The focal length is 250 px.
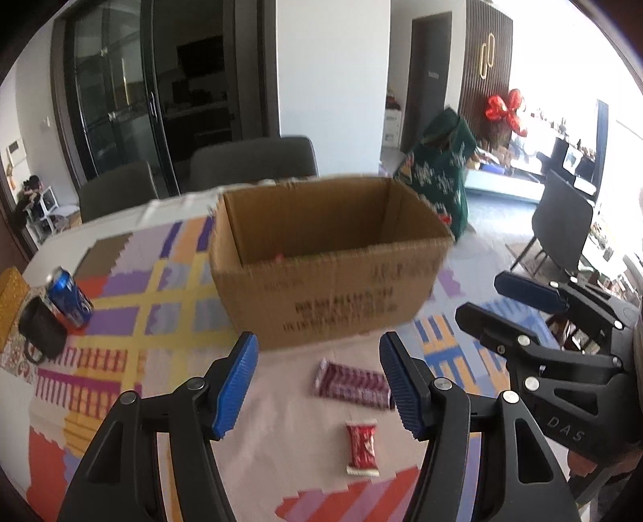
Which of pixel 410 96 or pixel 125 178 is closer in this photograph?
pixel 125 178

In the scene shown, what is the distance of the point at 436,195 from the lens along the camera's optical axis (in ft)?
1.23

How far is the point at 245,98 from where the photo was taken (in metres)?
1.15

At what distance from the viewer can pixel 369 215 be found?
1.141ft

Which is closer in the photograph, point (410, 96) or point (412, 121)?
point (410, 96)

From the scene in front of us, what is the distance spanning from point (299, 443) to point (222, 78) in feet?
12.08

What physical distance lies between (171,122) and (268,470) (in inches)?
142.45

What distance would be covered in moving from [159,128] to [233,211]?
4.530 feet

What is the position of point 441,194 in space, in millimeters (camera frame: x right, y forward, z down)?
(211, 371, -136)

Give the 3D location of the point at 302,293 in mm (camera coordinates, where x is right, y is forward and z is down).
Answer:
(-14, 219, 18)

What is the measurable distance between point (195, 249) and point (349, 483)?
1.472 feet

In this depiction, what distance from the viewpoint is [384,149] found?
312.8cm

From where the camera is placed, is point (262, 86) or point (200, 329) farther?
point (262, 86)

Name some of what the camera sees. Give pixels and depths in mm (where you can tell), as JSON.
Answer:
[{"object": "black mug", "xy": [40, 333]}, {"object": "small red wrapper", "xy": [361, 447], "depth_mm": 196}, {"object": "open cardboard box", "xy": [333, 257], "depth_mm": 195}, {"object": "maroon striped packet", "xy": [349, 385], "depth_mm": 255}, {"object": "blue can", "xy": [68, 297]}]

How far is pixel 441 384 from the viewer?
2.89 inches

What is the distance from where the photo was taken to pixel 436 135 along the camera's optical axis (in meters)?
0.35

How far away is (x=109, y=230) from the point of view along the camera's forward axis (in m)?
0.51

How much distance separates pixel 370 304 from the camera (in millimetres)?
258
